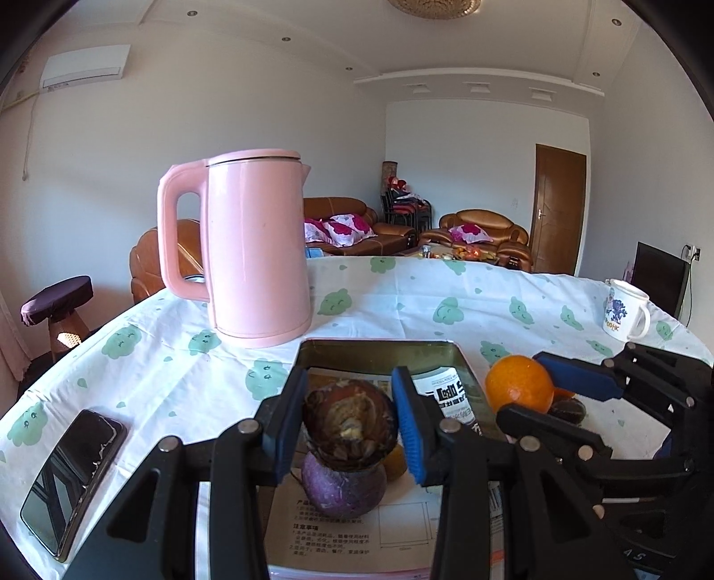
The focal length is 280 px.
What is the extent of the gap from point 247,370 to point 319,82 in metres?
3.822

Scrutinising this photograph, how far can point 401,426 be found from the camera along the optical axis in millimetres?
95

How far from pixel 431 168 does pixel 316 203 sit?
225.4cm

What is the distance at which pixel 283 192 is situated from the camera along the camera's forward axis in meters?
0.280

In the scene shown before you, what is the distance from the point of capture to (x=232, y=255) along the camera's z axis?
0.924 ft

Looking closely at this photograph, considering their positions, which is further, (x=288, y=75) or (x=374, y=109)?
(x=374, y=109)

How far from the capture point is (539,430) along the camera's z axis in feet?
0.281

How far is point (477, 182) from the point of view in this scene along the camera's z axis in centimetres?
361.1

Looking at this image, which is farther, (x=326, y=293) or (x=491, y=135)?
(x=491, y=135)

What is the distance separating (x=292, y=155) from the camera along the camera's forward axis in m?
0.272

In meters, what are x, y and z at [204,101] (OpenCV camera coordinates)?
(-1.321, -1.849, 1.697)

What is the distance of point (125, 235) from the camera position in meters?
1.556

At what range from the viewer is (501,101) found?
288.3cm

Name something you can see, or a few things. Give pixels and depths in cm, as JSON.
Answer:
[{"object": "round table", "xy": [134, 357], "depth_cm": 24.9}, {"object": "dark brown fruit", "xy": [350, 424], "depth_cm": 9.1}, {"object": "pink kettle", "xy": [254, 250], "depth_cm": 28.6}]

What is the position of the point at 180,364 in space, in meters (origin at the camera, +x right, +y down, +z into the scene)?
(-0.192, 0.068, 0.263)

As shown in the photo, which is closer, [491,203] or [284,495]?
[284,495]

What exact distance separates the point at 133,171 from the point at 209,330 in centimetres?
216.4

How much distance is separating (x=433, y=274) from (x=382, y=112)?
4.835 meters
